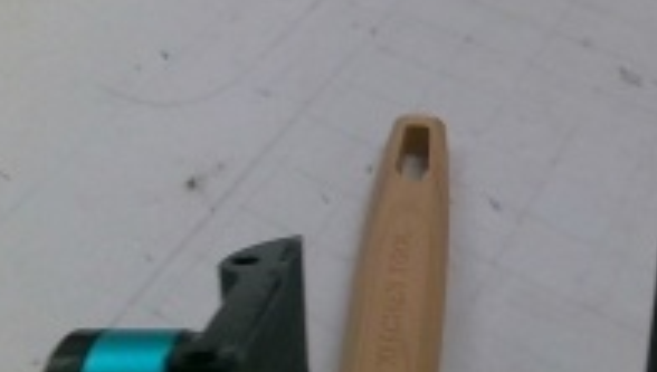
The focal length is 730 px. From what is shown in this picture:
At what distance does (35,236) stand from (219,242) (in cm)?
5.2

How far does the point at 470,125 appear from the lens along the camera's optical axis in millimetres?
232

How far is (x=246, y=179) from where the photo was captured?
0.734ft

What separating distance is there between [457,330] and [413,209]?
0.034 meters

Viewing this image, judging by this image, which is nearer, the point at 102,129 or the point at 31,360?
the point at 31,360

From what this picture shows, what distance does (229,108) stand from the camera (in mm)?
242

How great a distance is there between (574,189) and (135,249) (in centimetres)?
12.8

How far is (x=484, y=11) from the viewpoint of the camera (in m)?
0.266

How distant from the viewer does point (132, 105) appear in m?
0.246

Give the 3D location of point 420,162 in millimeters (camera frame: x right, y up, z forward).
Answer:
(28, 7, 215)

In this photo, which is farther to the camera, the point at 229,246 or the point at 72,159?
the point at 72,159

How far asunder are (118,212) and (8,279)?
0.112ft

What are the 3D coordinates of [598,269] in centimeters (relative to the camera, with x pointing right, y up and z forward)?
(7.5, -2.3, 19.4)

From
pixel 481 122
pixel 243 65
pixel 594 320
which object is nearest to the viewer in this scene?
pixel 594 320

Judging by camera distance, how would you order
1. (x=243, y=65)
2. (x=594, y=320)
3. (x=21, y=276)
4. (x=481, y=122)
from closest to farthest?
(x=594, y=320) → (x=21, y=276) → (x=481, y=122) → (x=243, y=65)

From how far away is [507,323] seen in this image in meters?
0.186

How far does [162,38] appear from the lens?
26.6 centimetres

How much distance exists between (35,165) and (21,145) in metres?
0.010

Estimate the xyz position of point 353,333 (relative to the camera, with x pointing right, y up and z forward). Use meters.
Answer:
(0.006, -0.035, 0.170)

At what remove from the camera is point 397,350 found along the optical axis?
0.538ft

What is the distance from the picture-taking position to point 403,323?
6.63 inches

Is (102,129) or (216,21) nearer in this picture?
(102,129)

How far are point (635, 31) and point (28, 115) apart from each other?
20.7cm
